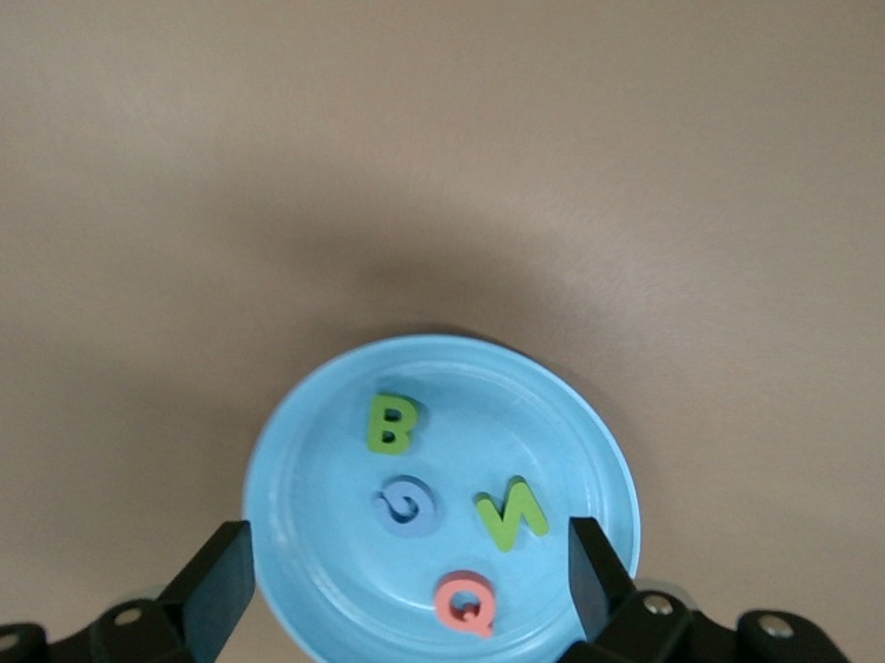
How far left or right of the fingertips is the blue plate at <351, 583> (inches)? left: 1.5 in
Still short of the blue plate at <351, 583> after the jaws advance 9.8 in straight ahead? no
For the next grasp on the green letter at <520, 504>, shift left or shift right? right
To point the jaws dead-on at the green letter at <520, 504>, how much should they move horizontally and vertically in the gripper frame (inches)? right: 2.0 in / down: 1.5 in
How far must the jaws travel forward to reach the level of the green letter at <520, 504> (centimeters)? approximately 10.2 cm
